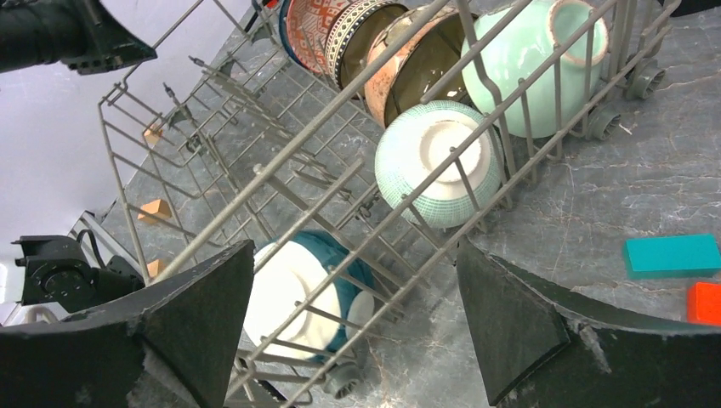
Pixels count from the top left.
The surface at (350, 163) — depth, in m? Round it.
I'd estimate 0.47 m.
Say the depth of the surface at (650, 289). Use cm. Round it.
Roughly 27 cm from the viewpoint.
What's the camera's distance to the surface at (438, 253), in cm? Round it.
Close to 33 cm.
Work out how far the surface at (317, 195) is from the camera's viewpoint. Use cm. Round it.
47 cm, roughly.
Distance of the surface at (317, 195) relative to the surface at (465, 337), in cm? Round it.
Roughly 25 cm.
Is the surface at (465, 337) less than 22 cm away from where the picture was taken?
nope
